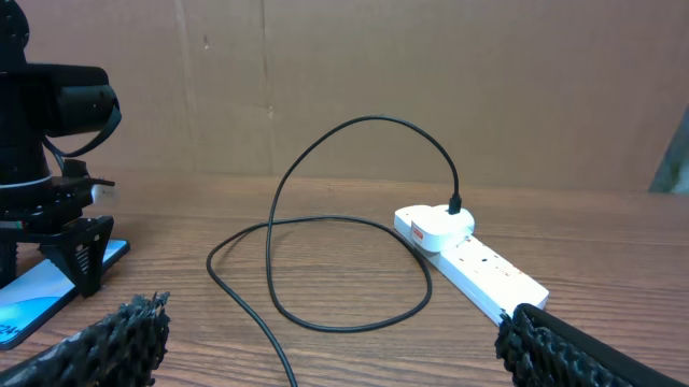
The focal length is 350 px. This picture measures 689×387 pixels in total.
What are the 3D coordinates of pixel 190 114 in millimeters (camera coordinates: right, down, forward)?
(-268, -138, 618)

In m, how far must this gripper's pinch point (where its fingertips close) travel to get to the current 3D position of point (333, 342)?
0.24

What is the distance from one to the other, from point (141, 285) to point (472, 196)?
48.4 cm

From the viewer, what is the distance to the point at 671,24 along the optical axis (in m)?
0.49

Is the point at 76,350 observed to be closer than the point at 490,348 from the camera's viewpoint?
Yes

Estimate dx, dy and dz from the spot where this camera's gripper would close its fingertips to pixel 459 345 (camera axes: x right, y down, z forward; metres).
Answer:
(0.105, 0.101, 0.213)

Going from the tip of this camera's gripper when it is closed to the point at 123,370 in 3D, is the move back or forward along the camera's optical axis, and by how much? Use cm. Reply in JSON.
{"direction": "back", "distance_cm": 1.7}

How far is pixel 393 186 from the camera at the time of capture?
607 mm

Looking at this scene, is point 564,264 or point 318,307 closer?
point 318,307

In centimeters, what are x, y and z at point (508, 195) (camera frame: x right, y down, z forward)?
(27.9, 0.5, 58.0)

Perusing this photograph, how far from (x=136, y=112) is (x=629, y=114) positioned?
0.83 meters

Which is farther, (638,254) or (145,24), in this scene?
(145,24)

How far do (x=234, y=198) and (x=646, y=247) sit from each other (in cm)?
58.2

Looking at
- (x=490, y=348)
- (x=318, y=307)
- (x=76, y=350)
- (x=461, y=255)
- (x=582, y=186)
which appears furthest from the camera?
(x=582, y=186)

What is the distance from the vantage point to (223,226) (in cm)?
48.4

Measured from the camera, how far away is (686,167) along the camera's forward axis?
0.57 metres

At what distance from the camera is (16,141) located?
0.29 metres

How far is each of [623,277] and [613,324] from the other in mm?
90

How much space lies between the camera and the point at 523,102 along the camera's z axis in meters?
0.56

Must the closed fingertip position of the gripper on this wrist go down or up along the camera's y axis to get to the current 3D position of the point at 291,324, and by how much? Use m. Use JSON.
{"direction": "down", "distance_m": 0.090}

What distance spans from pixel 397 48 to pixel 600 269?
40.5 centimetres

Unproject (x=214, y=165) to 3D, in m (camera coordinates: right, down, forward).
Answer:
(-0.237, -0.051, 0.654)

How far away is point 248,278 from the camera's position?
15.19 inches

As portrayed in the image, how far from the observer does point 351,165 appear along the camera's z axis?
62.9 centimetres

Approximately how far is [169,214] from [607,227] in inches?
24.88

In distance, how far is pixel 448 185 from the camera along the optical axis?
61.4 cm

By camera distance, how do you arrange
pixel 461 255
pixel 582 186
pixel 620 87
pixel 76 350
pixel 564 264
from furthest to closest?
pixel 582 186, pixel 620 87, pixel 564 264, pixel 461 255, pixel 76 350
